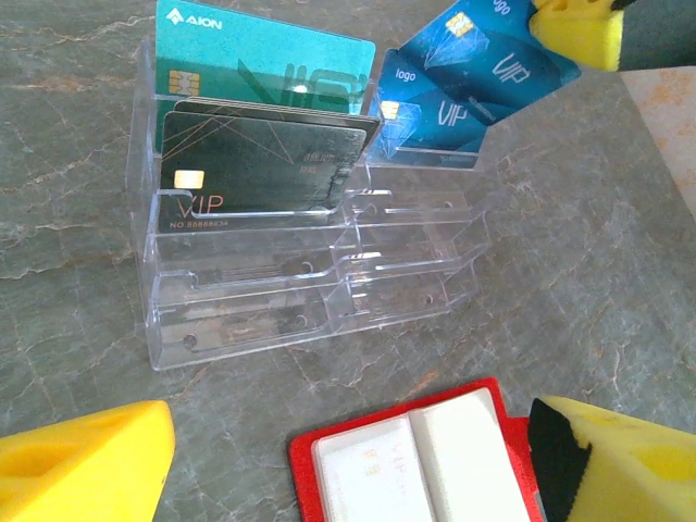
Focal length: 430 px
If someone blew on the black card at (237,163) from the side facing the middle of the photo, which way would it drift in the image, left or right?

Left

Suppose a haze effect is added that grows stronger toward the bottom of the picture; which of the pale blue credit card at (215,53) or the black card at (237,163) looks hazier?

The black card

